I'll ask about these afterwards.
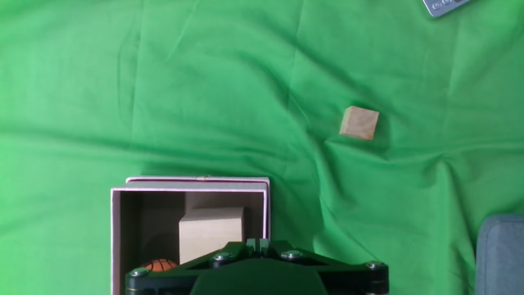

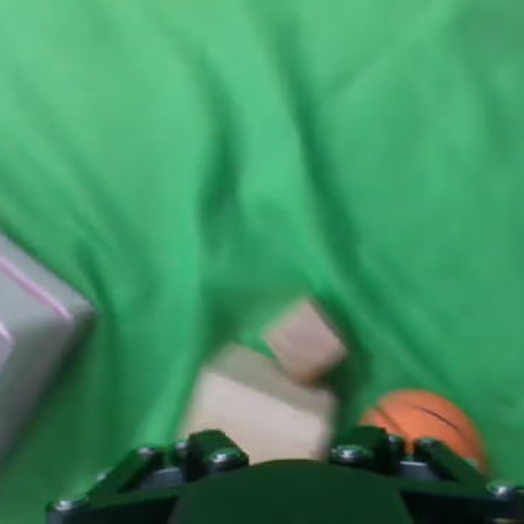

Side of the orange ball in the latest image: right.
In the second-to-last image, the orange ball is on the left.
